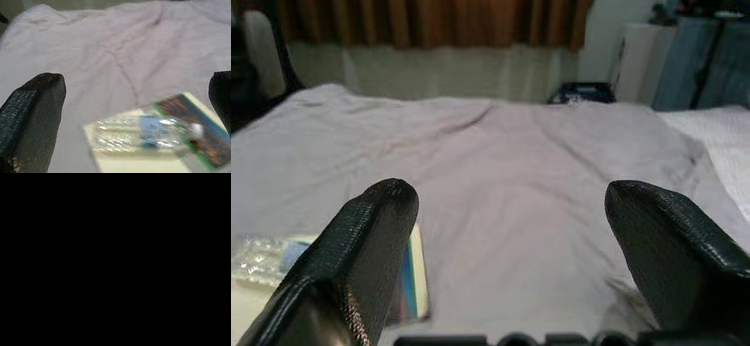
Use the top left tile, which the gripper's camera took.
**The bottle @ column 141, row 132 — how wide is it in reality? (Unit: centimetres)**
6.7 centimetres

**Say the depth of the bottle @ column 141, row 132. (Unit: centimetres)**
48.7 centimetres

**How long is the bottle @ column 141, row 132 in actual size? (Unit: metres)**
0.218 metres

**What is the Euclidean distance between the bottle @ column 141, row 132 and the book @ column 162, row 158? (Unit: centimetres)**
6.2 centimetres

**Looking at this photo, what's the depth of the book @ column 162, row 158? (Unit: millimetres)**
456 millimetres

